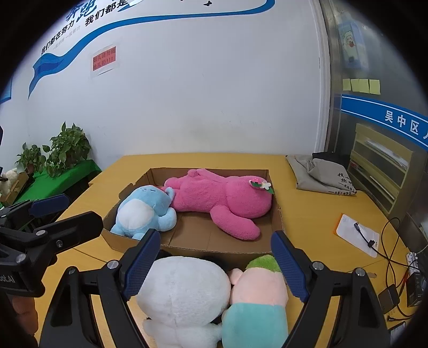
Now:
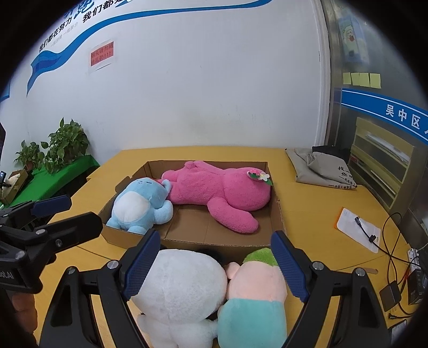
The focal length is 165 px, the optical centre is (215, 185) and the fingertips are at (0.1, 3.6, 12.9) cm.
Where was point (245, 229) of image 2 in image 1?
[247, 236]
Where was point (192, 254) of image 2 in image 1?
[198, 261]
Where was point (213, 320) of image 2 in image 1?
[218, 324]
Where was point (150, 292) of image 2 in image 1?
[158, 298]
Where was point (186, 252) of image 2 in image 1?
[191, 259]
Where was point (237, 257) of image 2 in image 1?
[240, 264]
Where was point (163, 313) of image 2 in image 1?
[170, 318]
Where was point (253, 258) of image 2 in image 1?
[256, 264]
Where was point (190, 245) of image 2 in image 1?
[194, 252]
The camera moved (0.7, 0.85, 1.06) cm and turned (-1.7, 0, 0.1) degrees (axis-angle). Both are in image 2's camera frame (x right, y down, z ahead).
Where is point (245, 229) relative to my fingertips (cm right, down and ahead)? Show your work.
In image 1: (247, 236)
Lens distortion: small
With the camera's turn undone = (247, 236) rotated by (1.7, 0, -0.1) degrees = (247, 231)
Disparity in x = 247 − 245 = 2 px, too small to triangulate
Depth by eye ≈ 37.8 cm
Right of the camera ≈ 7.1 cm
Down from the camera ≈ 10.5 cm
From the fingertips = (right, down, depth) − fingertips = (7.1, 10.5, 37.8) − (0.1, 3.6, 12.9) = (7.0, 6.9, 24.9) cm
Between the fingers? no
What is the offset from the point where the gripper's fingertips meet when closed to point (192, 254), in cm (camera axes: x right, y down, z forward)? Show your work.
In image 1: (198, 261)
Lens distortion: small
With the camera's turn undone = (198, 261) rotated by (1.7, 0, -0.1) degrees = (198, 255)
Disparity in x = 198 − 192 = 6 px, too small to triangulate
Depth by eye ≈ 24.5 cm
Right of the camera ≈ -3.6 cm
Down from the camera ≈ 11.0 cm
From the fingertips = (right, down, depth) − fingertips = (-3.6, 11.0, 24.5) − (0.1, 3.6, 12.9) = (-3.7, 7.4, 11.6) cm
Between the fingers? no
